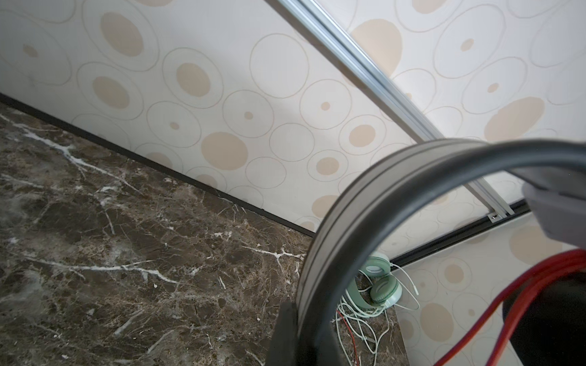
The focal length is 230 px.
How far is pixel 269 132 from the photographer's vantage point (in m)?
0.499

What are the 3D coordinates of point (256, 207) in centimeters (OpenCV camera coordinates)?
(-10.5, 6.6, 65.5)

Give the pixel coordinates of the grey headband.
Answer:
(364, 201)

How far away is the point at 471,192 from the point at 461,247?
21.8 centimetres

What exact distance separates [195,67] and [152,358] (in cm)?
44.2

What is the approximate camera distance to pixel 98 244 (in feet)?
1.249

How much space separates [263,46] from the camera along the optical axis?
38.1cm

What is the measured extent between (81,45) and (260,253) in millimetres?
486

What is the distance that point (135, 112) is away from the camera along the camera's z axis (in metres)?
0.463

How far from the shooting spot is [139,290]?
0.380 m

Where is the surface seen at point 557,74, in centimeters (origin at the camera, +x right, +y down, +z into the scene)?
(48.1, -18.4, 39.7)

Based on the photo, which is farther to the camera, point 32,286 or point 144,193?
point 144,193

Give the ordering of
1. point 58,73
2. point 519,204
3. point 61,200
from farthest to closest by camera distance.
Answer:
point 519,204 → point 58,73 → point 61,200

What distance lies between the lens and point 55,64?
0.400 m

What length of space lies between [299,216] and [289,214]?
33 mm

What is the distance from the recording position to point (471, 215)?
27.31 inches

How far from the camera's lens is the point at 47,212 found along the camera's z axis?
365 mm
